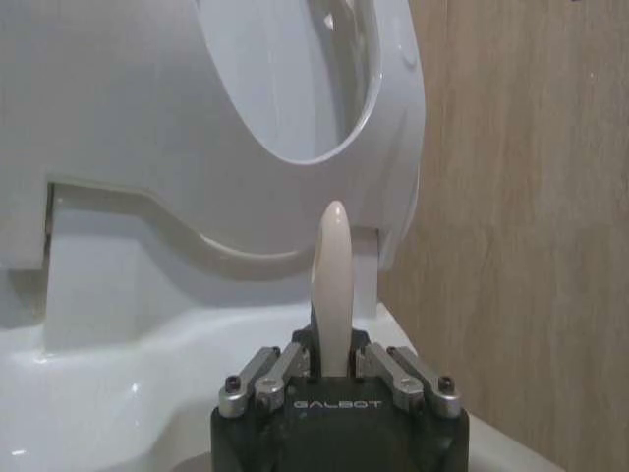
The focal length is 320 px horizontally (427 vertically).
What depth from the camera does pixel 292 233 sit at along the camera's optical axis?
31.4 centimetres

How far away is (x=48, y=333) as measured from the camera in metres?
0.207

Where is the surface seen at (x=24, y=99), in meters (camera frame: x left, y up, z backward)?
(0.165, 0.060, -0.180)

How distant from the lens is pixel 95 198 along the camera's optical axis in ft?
0.709

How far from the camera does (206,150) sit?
237mm

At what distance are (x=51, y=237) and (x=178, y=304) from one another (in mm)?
91

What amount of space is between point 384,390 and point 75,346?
21.0cm

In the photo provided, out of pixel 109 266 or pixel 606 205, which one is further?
pixel 606 205

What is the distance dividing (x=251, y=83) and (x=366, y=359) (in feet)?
0.899

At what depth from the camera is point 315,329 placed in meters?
0.170

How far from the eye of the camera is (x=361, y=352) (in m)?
0.166

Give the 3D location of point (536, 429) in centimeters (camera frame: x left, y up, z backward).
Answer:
(-36.8, -23.7, -53.5)

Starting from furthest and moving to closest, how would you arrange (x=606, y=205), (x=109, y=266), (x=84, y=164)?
(x=606, y=205) → (x=109, y=266) → (x=84, y=164)

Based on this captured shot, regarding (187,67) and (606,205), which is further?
(606,205)

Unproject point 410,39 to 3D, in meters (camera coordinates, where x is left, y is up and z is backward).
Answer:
(-0.108, 0.177, -0.373)

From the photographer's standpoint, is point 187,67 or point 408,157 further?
point 408,157

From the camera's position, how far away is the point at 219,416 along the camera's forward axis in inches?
4.52

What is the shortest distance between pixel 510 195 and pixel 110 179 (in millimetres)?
620

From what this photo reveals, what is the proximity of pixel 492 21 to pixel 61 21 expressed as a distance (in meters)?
0.707

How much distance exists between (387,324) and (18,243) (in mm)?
341

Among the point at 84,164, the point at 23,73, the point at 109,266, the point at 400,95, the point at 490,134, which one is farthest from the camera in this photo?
the point at 490,134

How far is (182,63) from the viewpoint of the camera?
0.695 ft

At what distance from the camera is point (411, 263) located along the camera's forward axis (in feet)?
2.381
